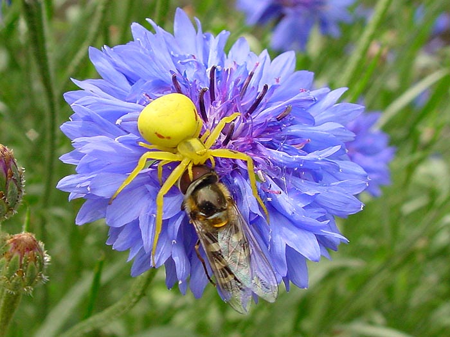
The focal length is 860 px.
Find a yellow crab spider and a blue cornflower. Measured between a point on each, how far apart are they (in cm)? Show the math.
Yellow crab spider: pixel (180, 147), depth ~ 9.9 cm
Blue cornflower: pixel (260, 132), depth ~ 10.5 cm
Gap in the image plane ~ 1.0 cm
Depth gap = 10.5 - 9.9 = 0.6 cm
Straight-line distance = sqrt(gap in the image plane**2 + depth gap**2) = sqrt(1.0**2 + 0.6**2) = 1.2 cm
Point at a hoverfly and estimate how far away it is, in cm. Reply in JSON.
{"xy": [226, 241], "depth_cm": 9.5}
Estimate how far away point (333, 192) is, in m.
0.099
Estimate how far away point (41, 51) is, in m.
0.112
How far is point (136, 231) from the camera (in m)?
0.095
